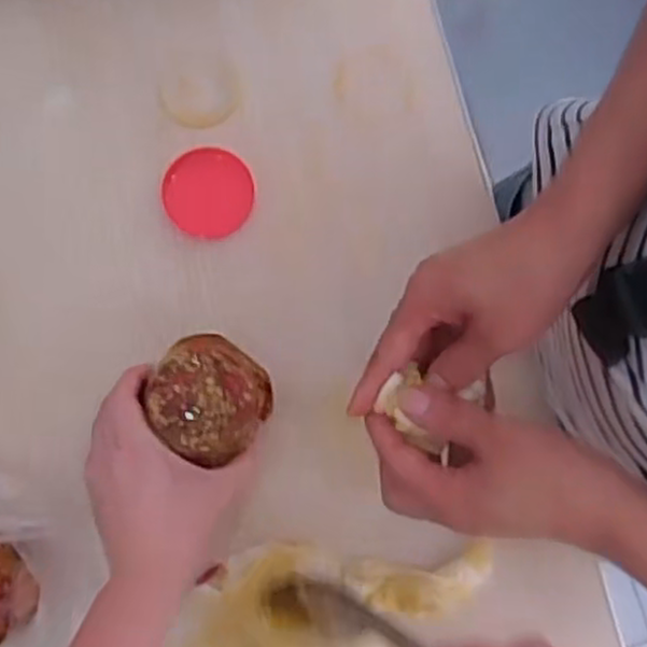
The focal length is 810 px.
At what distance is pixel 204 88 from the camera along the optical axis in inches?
25.05

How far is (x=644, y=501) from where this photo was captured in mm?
394

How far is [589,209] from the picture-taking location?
40.1 centimetres

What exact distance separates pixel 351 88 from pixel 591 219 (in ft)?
0.983

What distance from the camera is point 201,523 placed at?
19.64 inches

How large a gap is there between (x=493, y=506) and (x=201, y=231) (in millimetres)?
328

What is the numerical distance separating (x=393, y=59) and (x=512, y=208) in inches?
6.07

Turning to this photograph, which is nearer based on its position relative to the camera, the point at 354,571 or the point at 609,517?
the point at 609,517

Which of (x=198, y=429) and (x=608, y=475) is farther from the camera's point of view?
(x=198, y=429)

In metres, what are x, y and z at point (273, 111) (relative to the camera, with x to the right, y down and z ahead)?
(-0.040, -0.170, 0.644)

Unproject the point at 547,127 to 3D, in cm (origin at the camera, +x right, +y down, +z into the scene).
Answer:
(15.9, -13.9, 57.7)

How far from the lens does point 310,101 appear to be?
645 millimetres

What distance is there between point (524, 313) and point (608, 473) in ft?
0.282

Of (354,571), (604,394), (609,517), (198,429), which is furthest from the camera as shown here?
(354,571)

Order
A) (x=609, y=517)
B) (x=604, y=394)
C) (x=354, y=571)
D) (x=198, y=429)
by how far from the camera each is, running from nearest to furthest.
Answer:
(x=609, y=517)
(x=604, y=394)
(x=198, y=429)
(x=354, y=571)

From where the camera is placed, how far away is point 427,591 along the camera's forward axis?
59.1 cm

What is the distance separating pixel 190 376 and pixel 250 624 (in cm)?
19.9

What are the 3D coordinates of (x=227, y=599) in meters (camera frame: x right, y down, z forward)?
(-0.068, 0.195, 0.584)

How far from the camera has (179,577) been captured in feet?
1.566

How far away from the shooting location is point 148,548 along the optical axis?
18.80 inches

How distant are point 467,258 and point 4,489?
0.334m

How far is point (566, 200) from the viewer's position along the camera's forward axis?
1.338 feet
